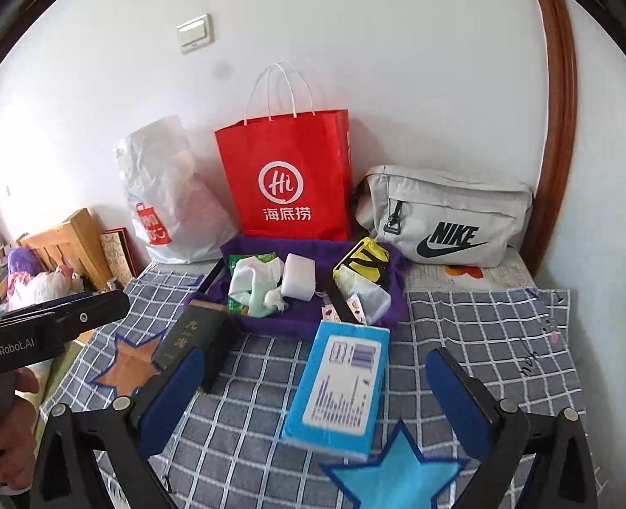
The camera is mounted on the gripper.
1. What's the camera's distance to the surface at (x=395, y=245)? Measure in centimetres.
47.5
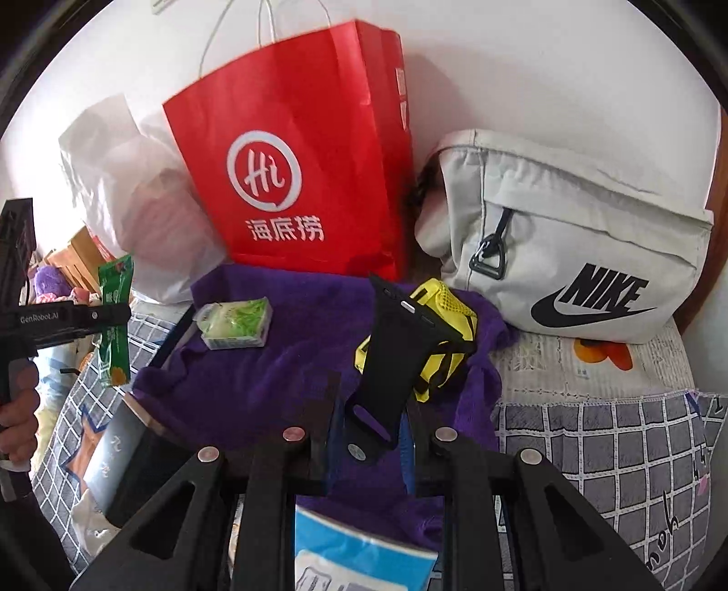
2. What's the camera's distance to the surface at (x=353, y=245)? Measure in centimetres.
26.5
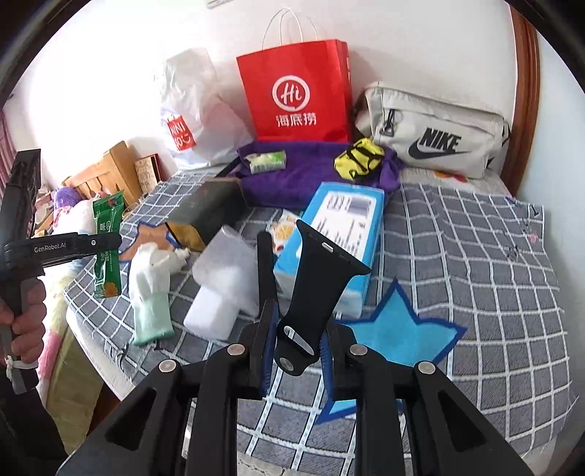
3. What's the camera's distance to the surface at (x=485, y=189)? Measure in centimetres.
34.6
